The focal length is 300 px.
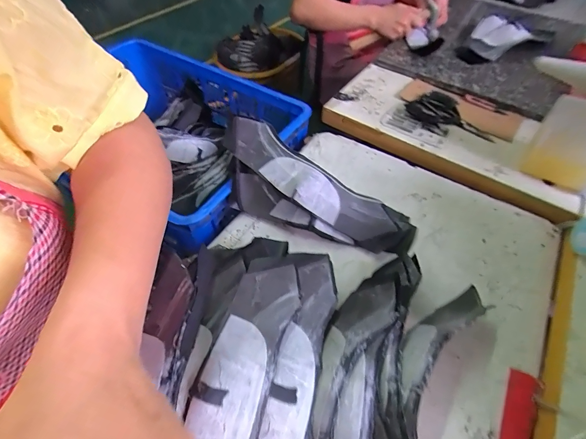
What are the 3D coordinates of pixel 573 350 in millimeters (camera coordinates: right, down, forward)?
(365, 171, 393)

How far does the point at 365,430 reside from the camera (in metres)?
0.301

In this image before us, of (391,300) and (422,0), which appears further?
(422,0)

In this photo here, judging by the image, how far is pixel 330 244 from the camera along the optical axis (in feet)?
1.711

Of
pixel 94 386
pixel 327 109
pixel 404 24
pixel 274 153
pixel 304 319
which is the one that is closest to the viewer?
pixel 94 386

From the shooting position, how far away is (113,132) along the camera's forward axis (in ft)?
0.741

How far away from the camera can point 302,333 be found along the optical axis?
1.140ft

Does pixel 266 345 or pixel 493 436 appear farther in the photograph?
pixel 493 436

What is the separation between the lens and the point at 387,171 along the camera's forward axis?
0.638 m

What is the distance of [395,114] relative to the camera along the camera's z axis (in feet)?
2.247

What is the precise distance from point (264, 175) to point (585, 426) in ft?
1.724

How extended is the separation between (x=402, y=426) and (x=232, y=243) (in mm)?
356

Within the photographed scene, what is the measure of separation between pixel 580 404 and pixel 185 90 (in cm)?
102.6

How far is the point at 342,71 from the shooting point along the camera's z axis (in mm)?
1093

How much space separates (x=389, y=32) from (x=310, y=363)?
904 millimetres

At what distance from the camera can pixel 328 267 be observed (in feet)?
1.313

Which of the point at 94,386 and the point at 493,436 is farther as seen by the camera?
the point at 493,436

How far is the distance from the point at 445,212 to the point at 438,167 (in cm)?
12.3

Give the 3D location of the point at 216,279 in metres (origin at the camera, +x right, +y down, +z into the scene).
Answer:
(-0.099, 0.078, 0.391)

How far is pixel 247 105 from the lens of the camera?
81.3 centimetres

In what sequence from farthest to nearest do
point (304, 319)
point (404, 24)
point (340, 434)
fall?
point (404, 24)
point (304, 319)
point (340, 434)

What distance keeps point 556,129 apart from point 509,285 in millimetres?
295

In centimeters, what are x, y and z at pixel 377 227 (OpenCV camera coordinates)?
(14.0, 1.3, 50.0)
